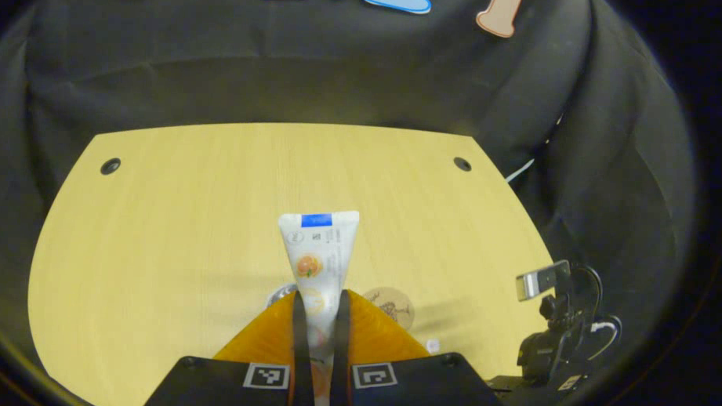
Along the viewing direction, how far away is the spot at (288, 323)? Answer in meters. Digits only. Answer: 0.105
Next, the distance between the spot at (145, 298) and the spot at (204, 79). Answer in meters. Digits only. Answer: 0.583
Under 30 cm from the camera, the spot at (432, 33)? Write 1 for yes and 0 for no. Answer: 0
